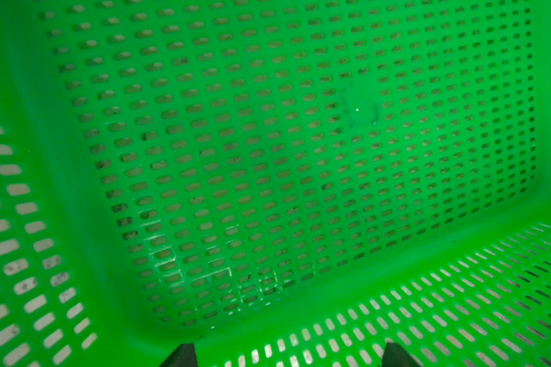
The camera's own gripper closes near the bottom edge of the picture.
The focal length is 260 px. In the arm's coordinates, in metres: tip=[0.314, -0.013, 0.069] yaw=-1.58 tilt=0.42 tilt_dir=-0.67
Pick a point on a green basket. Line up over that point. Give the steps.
Green basket: pixel (287, 179)
Going straight down, the gripper lands at: (255, 269)
Offset right in the image ≈ 0.022 m
Offset up in the image ≈ 0.061 m
Image right, in the arm's axes = (cos(yaw), sin(yaw)) = (cos(-1.58), sin(-1.58)) = (-0.009, -1.000)
Image up, in the arm's axes = (-sin(yaw), cos(yaw)) = (1.000, -0.009)
Move = offset right × image right + offset up × image up = 0.022 × (-0.009, -1.000) + 0.061 × (1.000, -0.009) = (0.061, -0.023) m
New position = tip + move = (0.314, -0.013) + (0.061, -0.023) = (0.375, -0.036) m
Length of the move = √(0.061² + (-0.023)²) = 0.065 m
Already lined up (within 0.02 m)? 0.065 ≥ 0.02, so no
